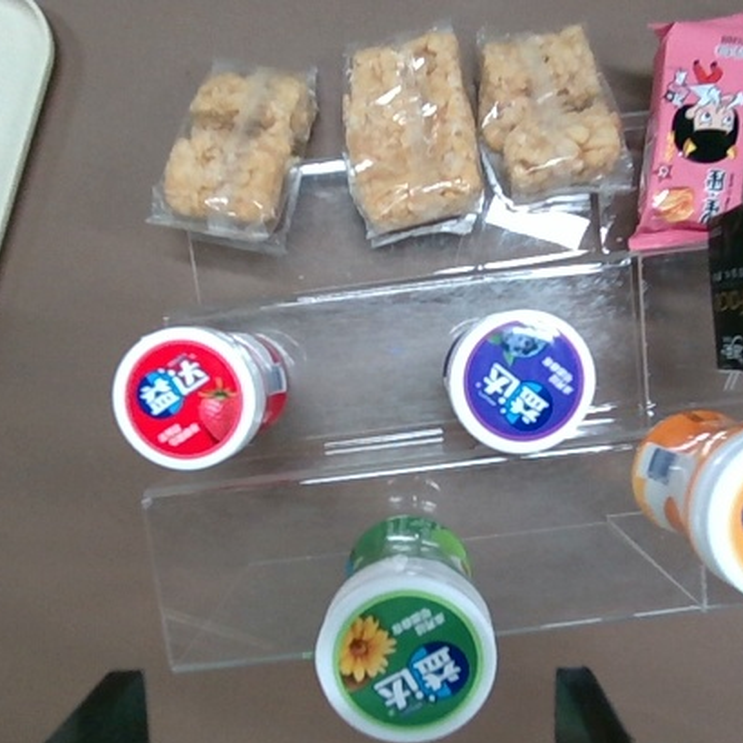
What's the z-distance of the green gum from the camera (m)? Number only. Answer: 0.209
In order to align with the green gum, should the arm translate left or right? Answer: right
